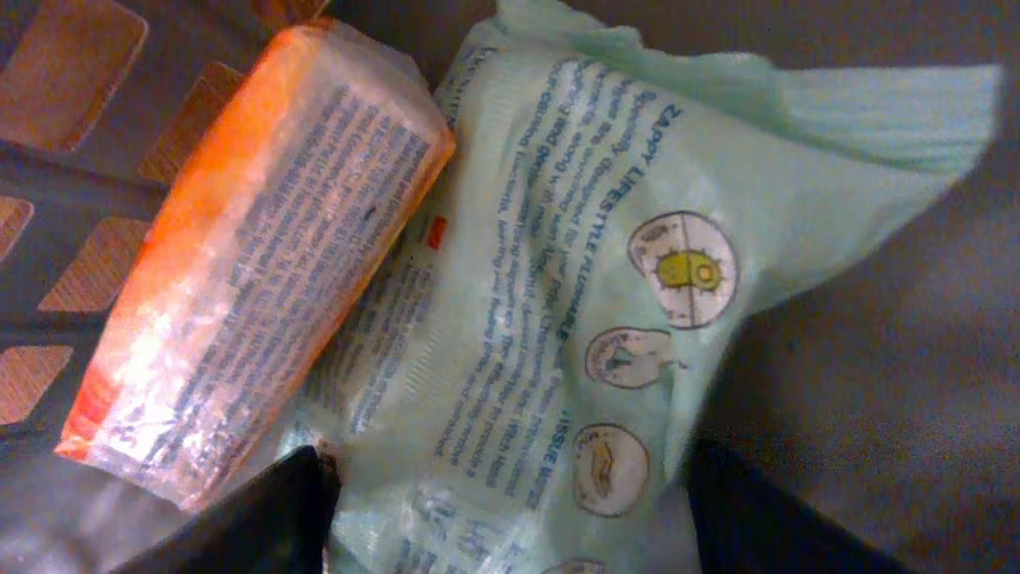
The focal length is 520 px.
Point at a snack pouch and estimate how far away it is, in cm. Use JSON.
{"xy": [313, 166], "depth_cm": 7.1}
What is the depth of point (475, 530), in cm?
7.3
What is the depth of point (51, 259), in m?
0.097
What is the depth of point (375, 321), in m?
0.084
